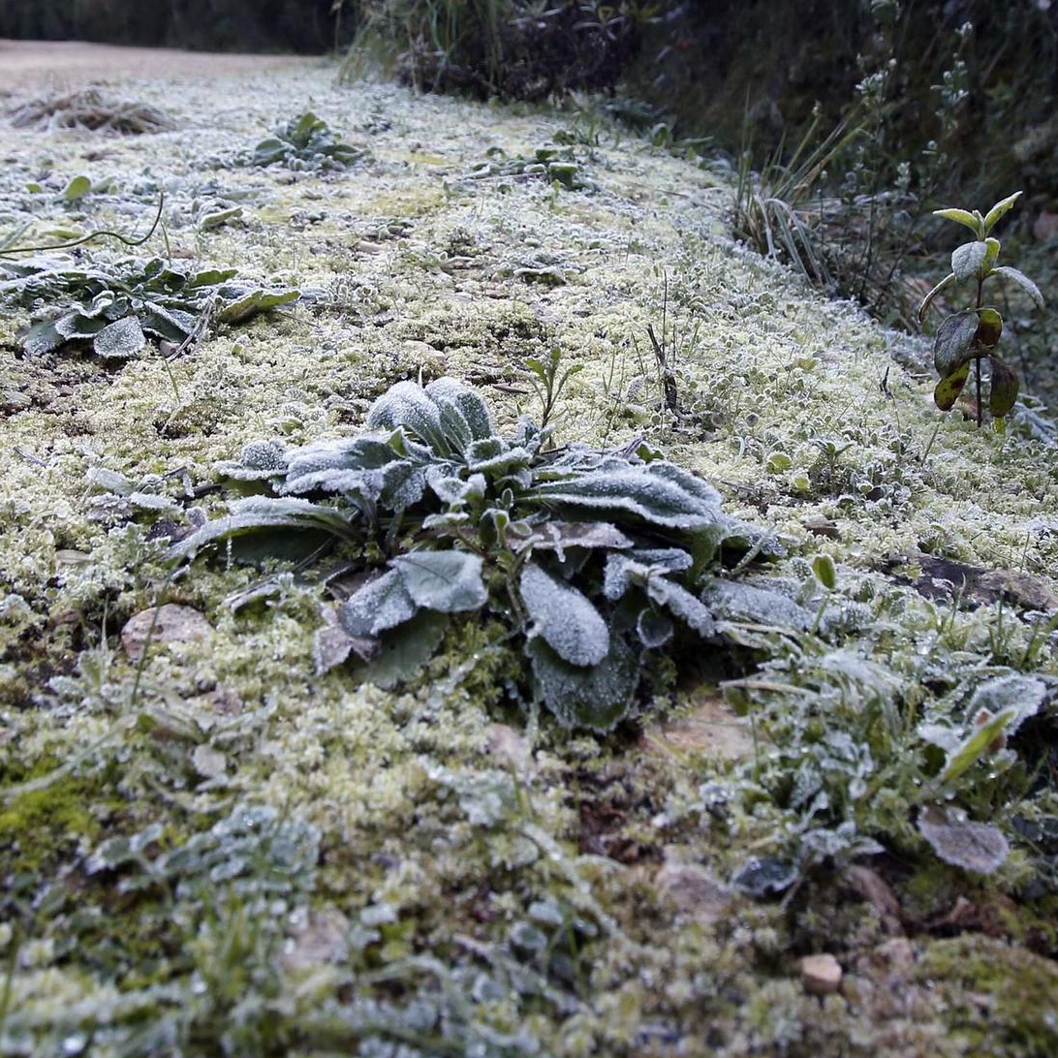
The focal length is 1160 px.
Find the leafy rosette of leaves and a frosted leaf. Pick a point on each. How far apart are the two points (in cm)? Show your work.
Leafy rosette of leaves: at (493, 545), depth ≈ 39.1 cm
Frosted leaf: at (268, 522), depth ≈ 40.4 cm
Difference across the image ≈ 7.8 cm
Depth difference = 40.4 - 39.1 = 1.3 cm
Distance = sqrt(difference across the image^2 + depth difference^2) = sqrt(7.8^2 + 1.3^2) = 7.9 cm
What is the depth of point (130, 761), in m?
0.32
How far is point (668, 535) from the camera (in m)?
0.40
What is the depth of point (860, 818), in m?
0.31
